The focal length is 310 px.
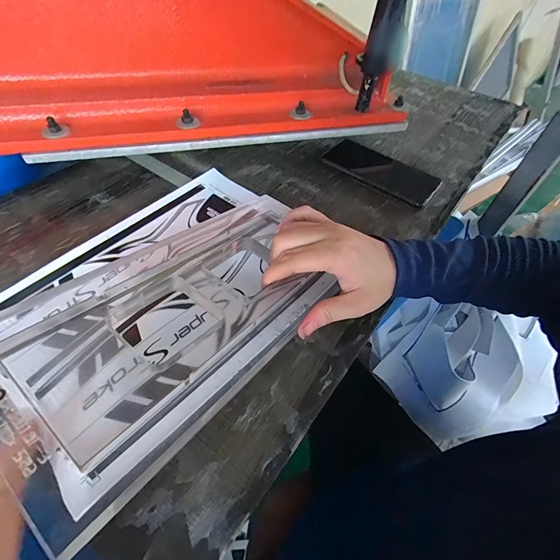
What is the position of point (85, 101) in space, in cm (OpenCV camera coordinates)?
(-23.6, -21.5, 37.6)

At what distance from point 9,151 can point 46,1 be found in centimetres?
16.5

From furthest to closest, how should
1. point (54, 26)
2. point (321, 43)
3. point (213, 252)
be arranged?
point (321, 43) → point (54, 26) → point (213, 252)

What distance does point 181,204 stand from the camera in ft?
1.285

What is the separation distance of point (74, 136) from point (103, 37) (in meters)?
0.123

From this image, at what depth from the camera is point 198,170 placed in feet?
1.463

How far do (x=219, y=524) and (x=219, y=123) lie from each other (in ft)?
1.377

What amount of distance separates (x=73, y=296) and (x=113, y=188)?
7.05 inches

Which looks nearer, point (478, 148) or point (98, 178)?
point (98, 178)

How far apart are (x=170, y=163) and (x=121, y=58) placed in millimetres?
131

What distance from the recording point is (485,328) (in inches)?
18.91

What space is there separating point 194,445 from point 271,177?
1.143ft

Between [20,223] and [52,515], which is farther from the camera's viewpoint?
[20,223]

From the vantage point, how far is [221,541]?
0.198 m

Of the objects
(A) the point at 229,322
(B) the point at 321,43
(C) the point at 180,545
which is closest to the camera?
(C) the point at 180,545

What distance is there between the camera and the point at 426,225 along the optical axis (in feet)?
1.327

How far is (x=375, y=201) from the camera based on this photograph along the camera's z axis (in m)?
0.416

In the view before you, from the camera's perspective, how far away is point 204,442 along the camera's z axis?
0.233m

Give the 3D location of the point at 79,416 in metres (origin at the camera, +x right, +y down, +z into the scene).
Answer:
(-0.128, 0.087, 0.199)

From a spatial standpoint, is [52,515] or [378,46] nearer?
[52,515]

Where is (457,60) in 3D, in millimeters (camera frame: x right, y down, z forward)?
(957, -1186, 1683)

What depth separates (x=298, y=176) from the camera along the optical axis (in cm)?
44.9

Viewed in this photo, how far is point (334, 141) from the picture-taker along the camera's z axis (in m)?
0.498
